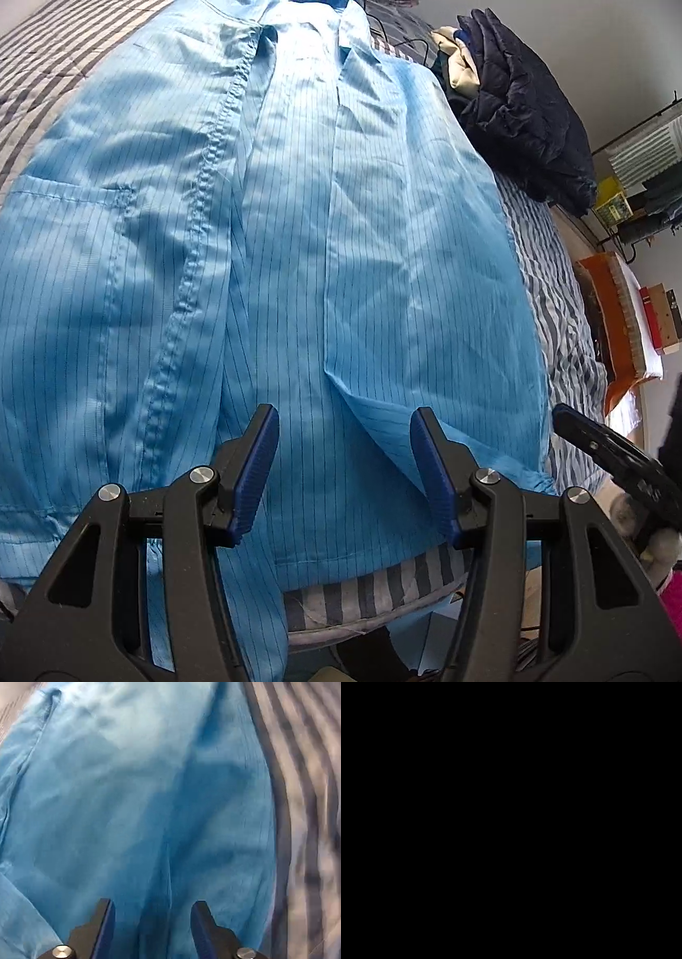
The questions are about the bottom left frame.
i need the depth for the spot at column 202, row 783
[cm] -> 19.4 centimeters
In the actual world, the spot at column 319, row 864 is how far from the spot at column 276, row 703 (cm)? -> 17.3 centimeters
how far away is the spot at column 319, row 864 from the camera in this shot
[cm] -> 14.7 centimeters
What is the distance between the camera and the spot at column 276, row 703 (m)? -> 0.229 meters
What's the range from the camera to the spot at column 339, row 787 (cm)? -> 16.4 centimeters
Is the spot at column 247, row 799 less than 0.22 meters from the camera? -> Yep
